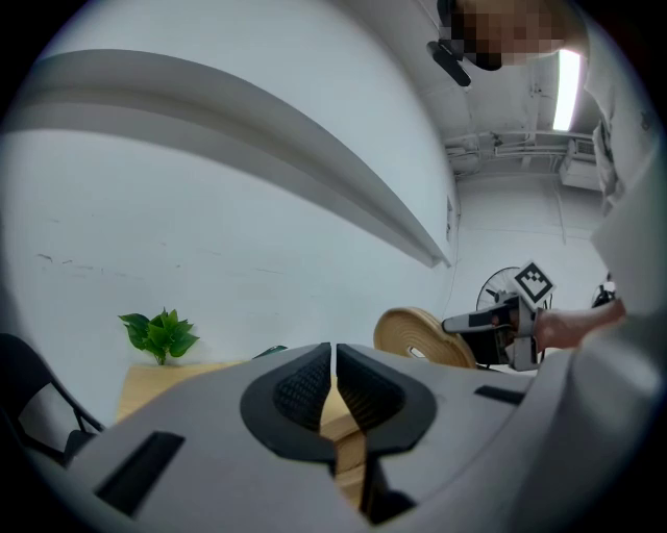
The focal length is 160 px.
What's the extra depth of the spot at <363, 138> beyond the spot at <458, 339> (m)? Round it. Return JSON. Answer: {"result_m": 0.28}
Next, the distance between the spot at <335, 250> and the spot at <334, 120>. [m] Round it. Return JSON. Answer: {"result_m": 0.49}
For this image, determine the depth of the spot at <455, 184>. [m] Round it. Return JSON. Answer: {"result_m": 2.35}
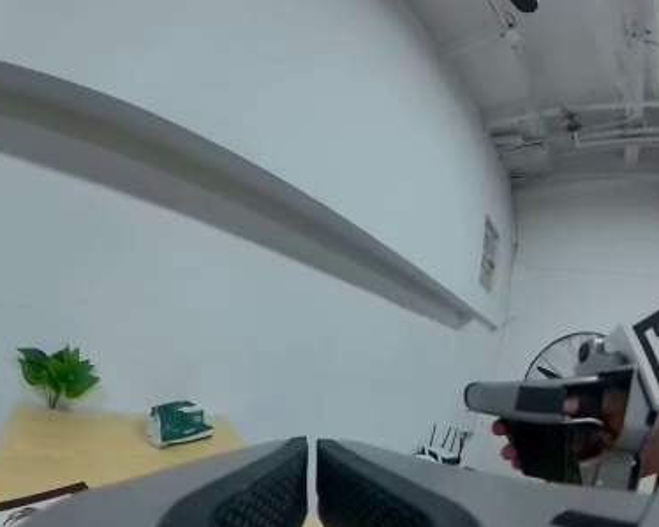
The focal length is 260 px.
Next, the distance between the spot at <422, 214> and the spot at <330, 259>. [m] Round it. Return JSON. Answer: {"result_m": 0.54}
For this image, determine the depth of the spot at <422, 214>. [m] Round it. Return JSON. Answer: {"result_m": 1.29}
